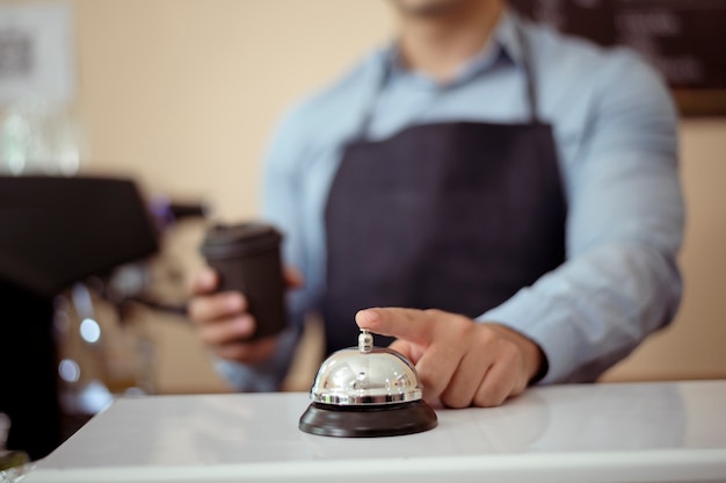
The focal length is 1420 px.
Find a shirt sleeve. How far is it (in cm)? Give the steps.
Location: (610, 233)
Opposite edges: (575, 380), (652, 71)
Size in the image = √((652 - 575)² + (380 - 71)²) = 318 px
True size ≈ 32.8 cm
Distance = focal length × true size / size in the image = 1420 × 32.8 / 318 = 146.5 cm
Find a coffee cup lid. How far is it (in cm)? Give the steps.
Location: (239, 239)
Opposite edges: (200, 247), (281, 235)
Size in the image = √((281 - 200)² + (247 - 235)²) = 82 px
True size ≈ 8.1 cm
Distance = focal length × true size / size in the image = 1420 × 8.1 / 82 = 140.3 cm
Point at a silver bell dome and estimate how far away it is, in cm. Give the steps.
Location: (365, 376)
Opposite edges: (314, 380), (416, 375)
Size in the image = √((416 - 314)² + (380 - 375)²) = 102 px
True size ≈ 6.8 cm
Distance = focal length × true size / size in the image = 1420 × 6.8 / 102 = 94.7 cm
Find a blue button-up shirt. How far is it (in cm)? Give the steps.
Location: (592, 170)
Opposite edges: (268, 156), (682, 211)
Size in the image = √((682 - 268)² + (211 - 156)²) = 418 px
True size ≈ 49.6 cm
Distance = focal length × true size / size in the image = 1420 × 49.6 / 418 = 168.5 cm
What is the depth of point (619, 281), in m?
1.292
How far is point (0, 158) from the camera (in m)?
2.216
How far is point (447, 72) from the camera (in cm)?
185.9
